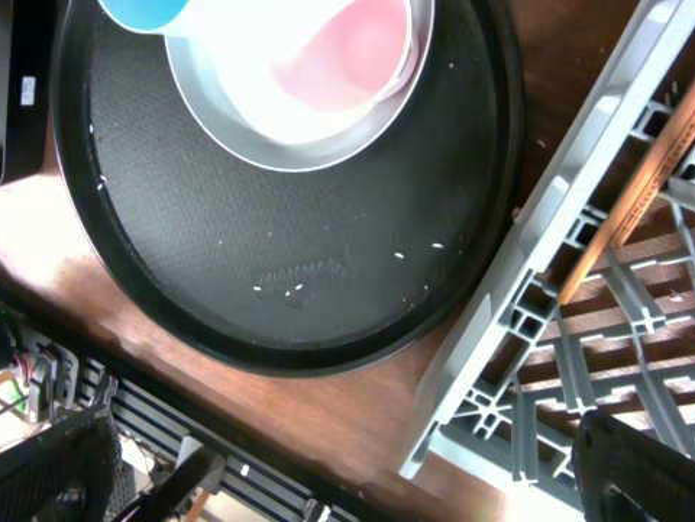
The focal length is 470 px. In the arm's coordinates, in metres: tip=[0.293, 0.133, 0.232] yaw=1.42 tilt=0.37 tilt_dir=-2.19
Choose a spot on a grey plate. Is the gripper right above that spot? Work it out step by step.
Grey plate: pixel (287, 158)
Spot straight below the gripper: (457, 223)
Gap right in the image ≈ -0.118 m
Gap up in the image ≈ 0.041 m
Image right, in the arm's axes = (cos(yaw), sin(yaw)) = (cos(1.42), sin(1.42)) = (0.150, 0.989)
Image up, in the arm's axes = (-sin(yaw), cos(yaw)) = (-0.989, 0.150)
Move = gap right × image right + gap up × image up = -0.118 × (0.150, 0.989) + 0.041 × (-0.989, 0.150) = (-0.058, -0.111) m
Goal = tip + move = (0.293, 0.133) + (-0.058, -0.111) = (0.235, 0.022) m
Distance to move = √((-0.058)² + (-0.111)²) = 0.125 m
Lined up (within 0.02 m)? 0.125 ≥ 0.02, so no
